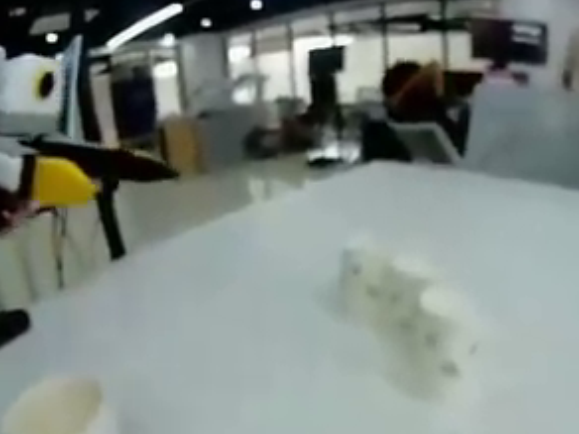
<question>From where this photo was taken, how far away is pixel [379, 129]?</question>
<answer>I'd say 443 cm.</answer>
<question>Am I right that pixel [171, 46] is closer to the camera than pixel [516, 135], or not? Return a boolean.</question>
<answer>False</answer>
<question>Which of these is closer to the viewer: pixel [371, 143] or pixel [492, 357]?</question>
<answer>Going with pixel [492, 357].</answer>
<question>Say which is more distant from the camera: pixel [58, 70] or pixel [195, 127].</question>
<answer>Pixel [195, 127], it's more distant.</answer>
<question>Can you measure pixel [195, 127] to pixel [371, 143]?</question>
<answer>That's roughly 229 cm.</answer>
